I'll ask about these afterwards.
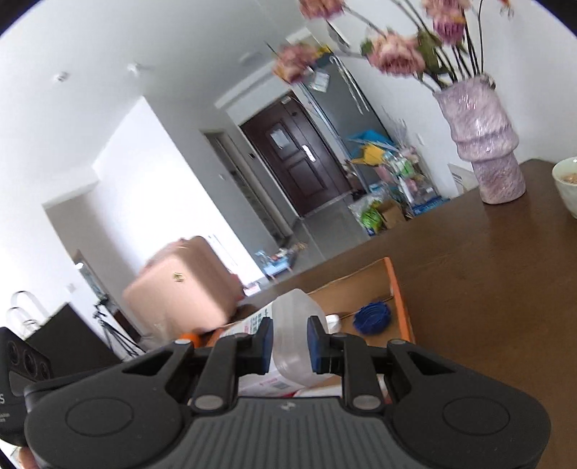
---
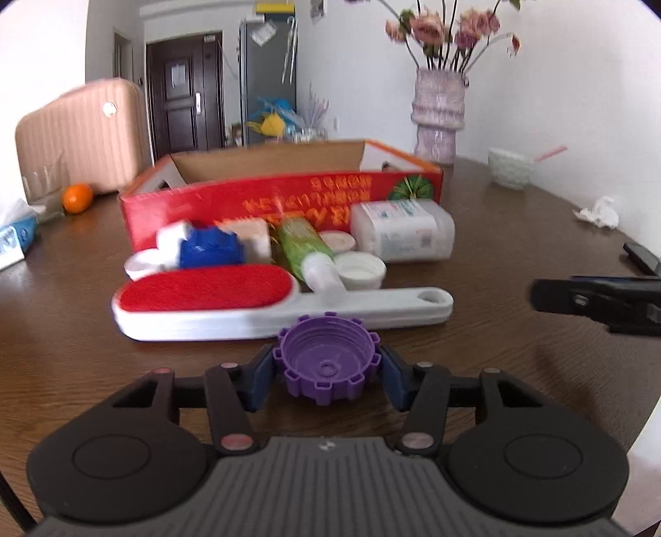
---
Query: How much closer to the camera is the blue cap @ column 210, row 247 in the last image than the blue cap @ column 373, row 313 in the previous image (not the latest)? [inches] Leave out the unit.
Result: 5.6
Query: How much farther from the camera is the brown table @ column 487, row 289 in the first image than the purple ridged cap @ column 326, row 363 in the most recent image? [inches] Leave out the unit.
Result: 5.0
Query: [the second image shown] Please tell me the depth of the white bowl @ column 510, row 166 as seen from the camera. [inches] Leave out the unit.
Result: 20.5
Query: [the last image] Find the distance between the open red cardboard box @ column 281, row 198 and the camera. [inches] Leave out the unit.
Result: 10.7
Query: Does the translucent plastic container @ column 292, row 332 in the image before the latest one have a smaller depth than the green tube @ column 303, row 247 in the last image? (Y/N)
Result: Y
